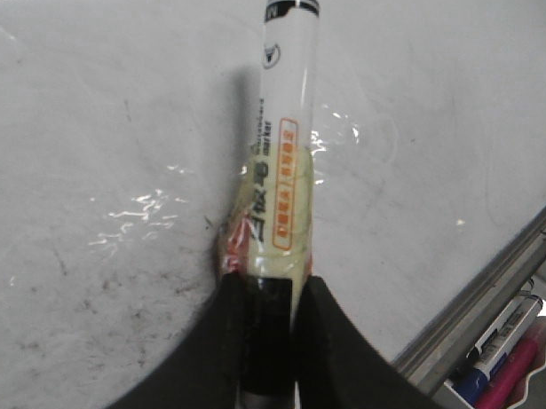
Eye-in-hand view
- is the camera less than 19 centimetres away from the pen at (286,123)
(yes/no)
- yes
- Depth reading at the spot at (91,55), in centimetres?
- 11.2 centimetres
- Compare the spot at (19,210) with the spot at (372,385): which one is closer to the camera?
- the spot at (372,385)
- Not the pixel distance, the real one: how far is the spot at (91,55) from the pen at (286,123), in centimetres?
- 5.5 centimetres
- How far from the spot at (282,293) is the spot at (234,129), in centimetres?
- 5.6 centimetres
